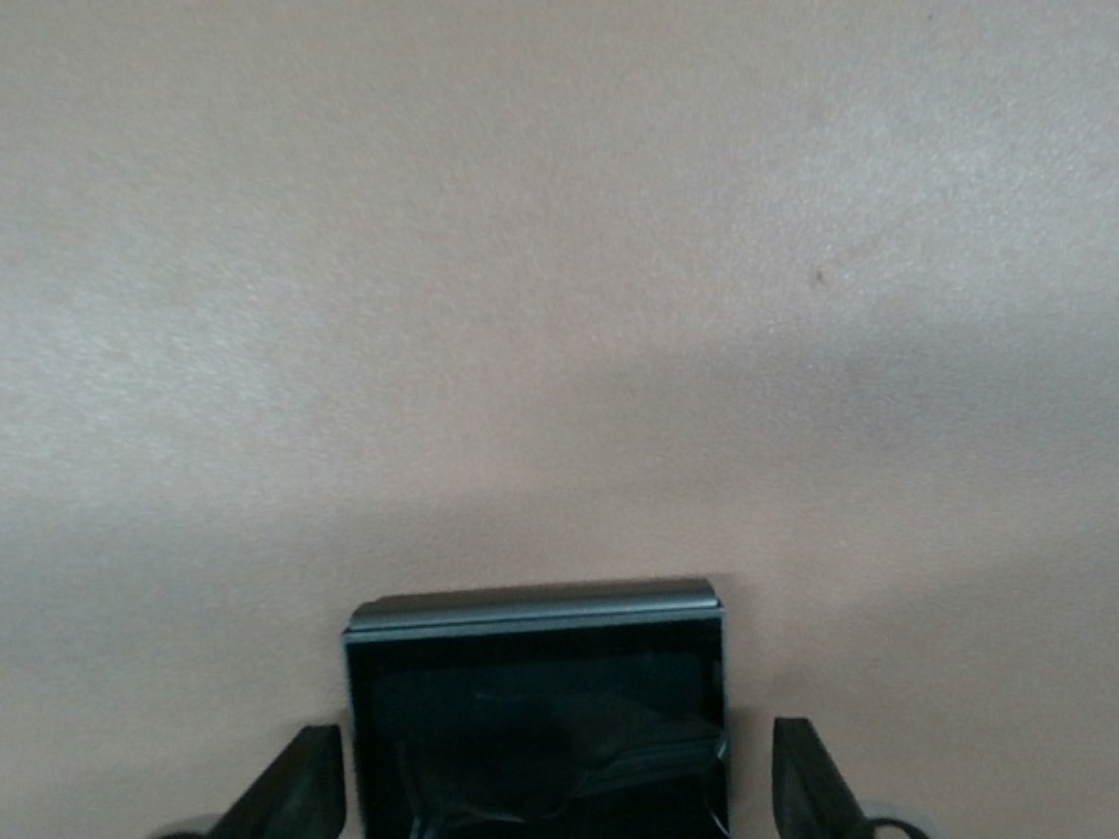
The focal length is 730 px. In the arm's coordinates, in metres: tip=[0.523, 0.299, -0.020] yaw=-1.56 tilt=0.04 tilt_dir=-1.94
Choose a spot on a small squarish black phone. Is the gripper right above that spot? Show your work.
Small squarish black phone: at (538, 713)
Where the gripper would land: (561, 735)
Error right in the picture ≈ -0.004 m
Error up in the picture ≈ 0.017 m
Picture right, in the arm's axes = (cos(yaw), sin(yaw)) = (cos(-1.56), sin(-1.56)) = (0.011, -1.000)
Picture up, in the arm's axes = (-sin(yaw), cos(yaw)) = (1.000, 0.011)
Move = error right · picture right + error up · picture up = -0.004 · (0.011, -1.000) + 0.017 · (1.000, 0.011) = (0.017, 0.004) m
Target = tip + move = (0.523, 0.299) + (0.017, 0.004) = (0.540, 0.303) m
Length of the move = √(0.017² + 0.004²) = 0.017 m
Lined up (within 0.02 m)? 0.017 < 0.02, so yes
